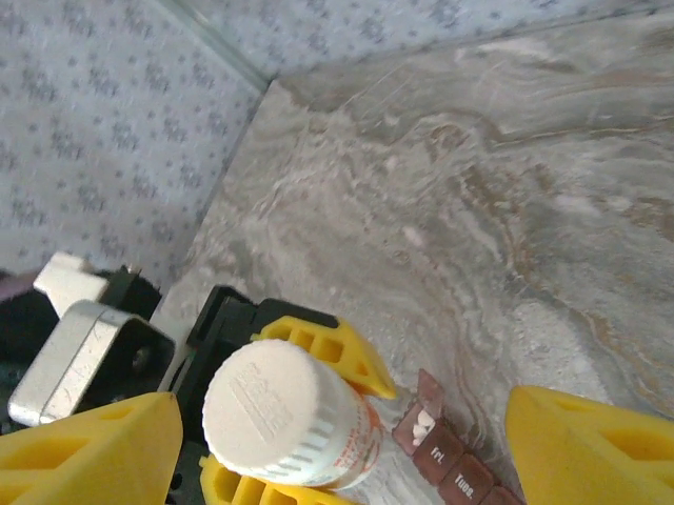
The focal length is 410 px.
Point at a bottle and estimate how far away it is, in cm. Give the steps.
Pixel: (284, 421)
Edge pixels: (279, 483), (308, 354)
Size in the image = √((308 - 279)² + (483 - 354)²) = 132 px
Physical size ≈ 3.8 cm
Depth = focal length × physical size / size in the image = 410 × 3.8 / 132 = 11.8 cm
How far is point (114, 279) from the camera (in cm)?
15.4
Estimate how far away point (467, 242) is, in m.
0.401
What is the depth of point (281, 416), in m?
0.121
